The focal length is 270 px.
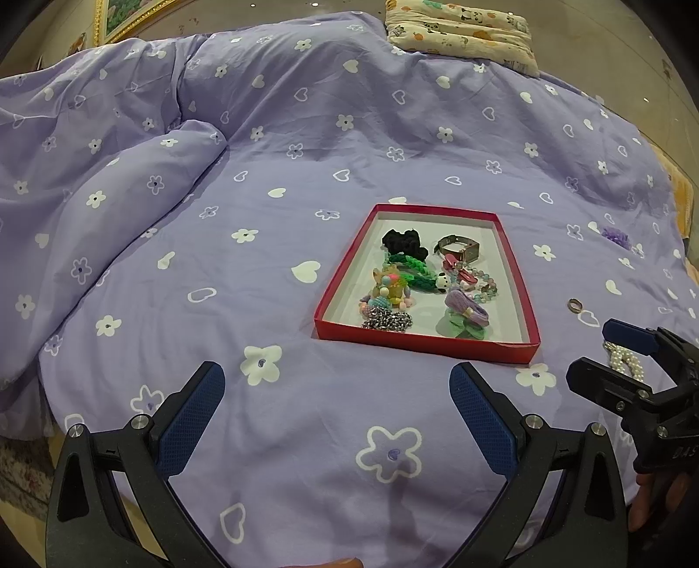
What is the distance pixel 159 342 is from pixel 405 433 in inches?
10.41

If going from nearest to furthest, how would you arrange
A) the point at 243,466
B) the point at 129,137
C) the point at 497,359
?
the point at 243,466, the point at 497,359, the point at 129,137

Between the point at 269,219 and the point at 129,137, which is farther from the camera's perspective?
the point at 129,137

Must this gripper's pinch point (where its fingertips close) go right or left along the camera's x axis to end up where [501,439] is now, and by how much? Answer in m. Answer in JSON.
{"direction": "right", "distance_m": 0.051}

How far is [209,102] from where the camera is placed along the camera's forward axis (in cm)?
58.0

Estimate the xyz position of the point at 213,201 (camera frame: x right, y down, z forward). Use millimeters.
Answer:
(-267, -187, 522)

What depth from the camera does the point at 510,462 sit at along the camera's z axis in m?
0.05

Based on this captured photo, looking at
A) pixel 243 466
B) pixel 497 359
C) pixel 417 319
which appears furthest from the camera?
pixel 417 319

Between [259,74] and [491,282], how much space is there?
2.310 ft

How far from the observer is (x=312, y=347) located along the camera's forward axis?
238mm

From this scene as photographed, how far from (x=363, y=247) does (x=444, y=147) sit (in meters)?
0.39

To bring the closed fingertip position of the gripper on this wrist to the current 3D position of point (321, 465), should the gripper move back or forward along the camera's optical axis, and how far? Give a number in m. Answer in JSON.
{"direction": "forward", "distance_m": 0.023}

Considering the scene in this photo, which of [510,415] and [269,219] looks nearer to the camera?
[510,415]

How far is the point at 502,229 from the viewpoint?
0.34 meters

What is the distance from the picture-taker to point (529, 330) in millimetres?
206

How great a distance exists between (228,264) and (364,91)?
502 millimetres

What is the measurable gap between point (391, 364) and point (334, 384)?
49 millimetres

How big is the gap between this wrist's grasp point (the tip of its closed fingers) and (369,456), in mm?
79

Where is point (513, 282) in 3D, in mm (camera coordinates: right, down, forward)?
(211, -5, 273)

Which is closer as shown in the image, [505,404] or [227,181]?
[505,404]

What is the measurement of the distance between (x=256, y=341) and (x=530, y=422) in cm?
23.0

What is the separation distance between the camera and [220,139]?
24.16 inches

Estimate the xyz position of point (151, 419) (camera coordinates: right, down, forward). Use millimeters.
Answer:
(-58, 42, 62)

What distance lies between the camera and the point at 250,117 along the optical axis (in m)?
0.59

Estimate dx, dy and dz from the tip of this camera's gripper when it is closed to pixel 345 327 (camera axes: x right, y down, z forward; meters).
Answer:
(0.008, 0.000, 0.107)

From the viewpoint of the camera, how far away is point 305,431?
0.595ft

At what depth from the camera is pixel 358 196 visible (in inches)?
19.64
